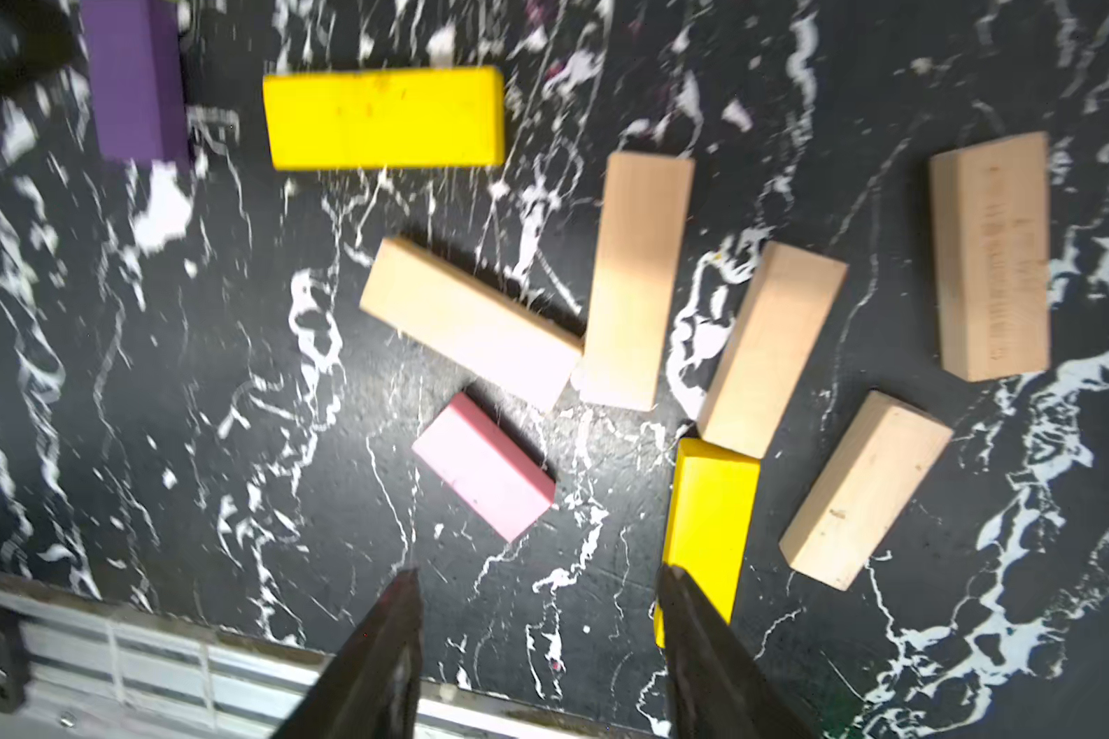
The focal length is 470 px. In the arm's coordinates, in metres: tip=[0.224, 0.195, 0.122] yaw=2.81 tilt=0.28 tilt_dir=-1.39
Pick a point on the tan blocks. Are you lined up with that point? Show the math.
Tan blocks: pixel (635, 277)
Where the gripper would land: (581, 403)
Gap right in the image ≈ 0.019 m
Gap up in the image ≈ 0.048 m
Image right, in the arm's axes = (cos(yaw), sin(yaw)) = (cos(2.81), sin(2.81)) = (-0.946, 0.326)
Image up, in the arm's axes = (-sin(yaw), cos(yaw)) = (-0.326, -0.946)
Move = gap right × image right + gap up × image up = 0.019 × (-0.946, 0.326) + 0.048 × (-0.326, -0.946) = (-0.034, -0.039) m
Target = tip + move = (0.224, 0.195) + (-0.034, -0.039) = (0.190, 0.156) m
Distance to move = √((-0.034)² + (-0.039)²) = 0.052 m
Lined up (within 0.02 m)? 0.052 ≥ 0.02, so no
